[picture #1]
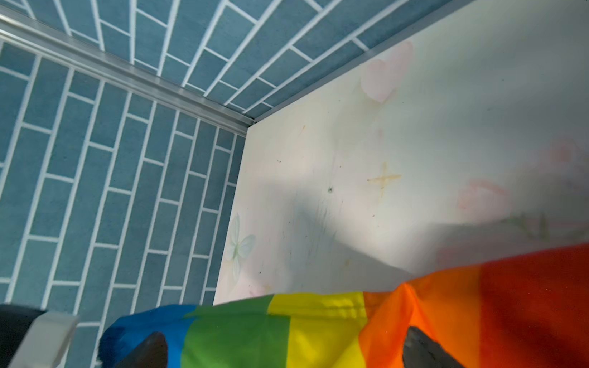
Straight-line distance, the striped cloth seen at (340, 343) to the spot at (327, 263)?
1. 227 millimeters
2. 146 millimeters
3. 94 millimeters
3. 94 millimeters
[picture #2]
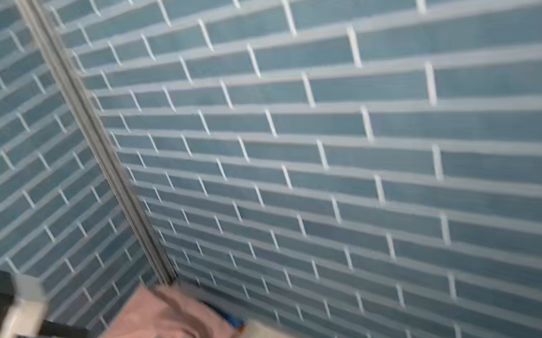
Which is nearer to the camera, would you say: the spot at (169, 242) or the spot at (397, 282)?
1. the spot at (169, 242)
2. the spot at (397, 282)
2. the spot at (397, 282)
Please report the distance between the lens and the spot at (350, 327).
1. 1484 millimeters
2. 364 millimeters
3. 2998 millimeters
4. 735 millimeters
4. 735 millimeters
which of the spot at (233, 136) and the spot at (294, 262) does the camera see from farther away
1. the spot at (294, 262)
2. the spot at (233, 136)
1. the spot at (294, 262)
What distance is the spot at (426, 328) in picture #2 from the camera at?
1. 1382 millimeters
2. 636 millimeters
2. 636 millimeters
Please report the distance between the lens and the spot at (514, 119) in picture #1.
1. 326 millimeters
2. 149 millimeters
2. 149 millimeters
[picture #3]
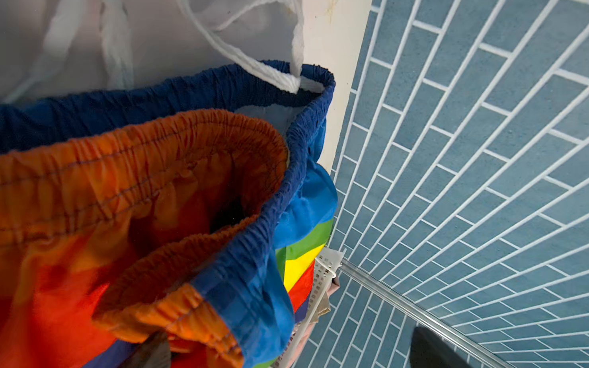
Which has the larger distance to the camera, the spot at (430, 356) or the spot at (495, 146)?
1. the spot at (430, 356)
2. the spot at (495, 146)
2. the spot at (495, 146)
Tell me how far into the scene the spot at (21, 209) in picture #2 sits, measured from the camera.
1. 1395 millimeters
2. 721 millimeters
2. 721 millimeters
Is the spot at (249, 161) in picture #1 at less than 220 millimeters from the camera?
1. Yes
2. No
2. No
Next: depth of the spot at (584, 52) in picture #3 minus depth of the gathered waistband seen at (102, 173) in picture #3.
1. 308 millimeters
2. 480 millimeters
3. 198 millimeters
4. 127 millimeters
3. 198 millimeters
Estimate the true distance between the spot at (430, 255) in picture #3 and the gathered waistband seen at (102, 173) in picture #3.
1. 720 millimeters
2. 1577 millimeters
1. 720 millimeters
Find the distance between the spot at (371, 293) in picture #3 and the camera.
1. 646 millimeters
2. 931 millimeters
2. 931 millimeters
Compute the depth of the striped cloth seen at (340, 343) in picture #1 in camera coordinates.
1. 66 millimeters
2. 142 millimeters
2. 142 millimeters
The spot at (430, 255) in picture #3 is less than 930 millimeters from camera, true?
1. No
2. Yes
2. Yes
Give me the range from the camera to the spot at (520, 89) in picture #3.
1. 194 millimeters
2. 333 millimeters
2. 333 millimeters
